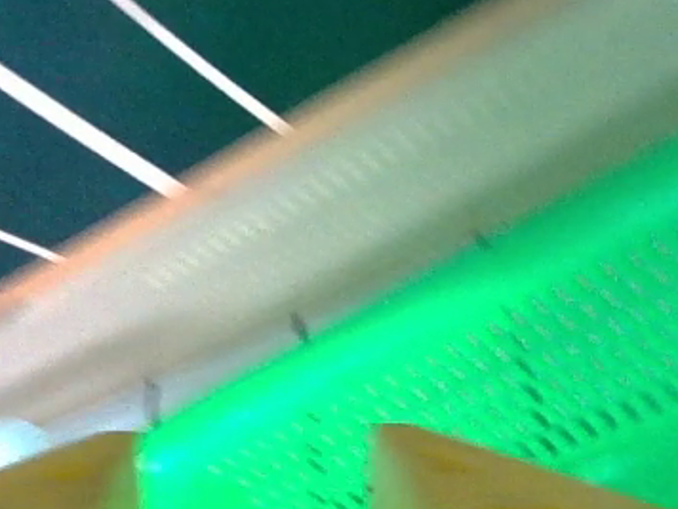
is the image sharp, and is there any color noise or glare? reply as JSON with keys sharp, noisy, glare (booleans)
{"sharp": false, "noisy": true, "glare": true}
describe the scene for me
A bright green perforated surface, likely part of a plastic basket, fills the lower right, with two yellowish-brown gripper fingers at the bottom edge. A blurry pale grey-beige band runs diagonally across the middle. The top left is dark teal with a few white stripes.
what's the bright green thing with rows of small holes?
It looks like a perforated plastic basket or bin.
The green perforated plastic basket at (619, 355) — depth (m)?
0.243 m
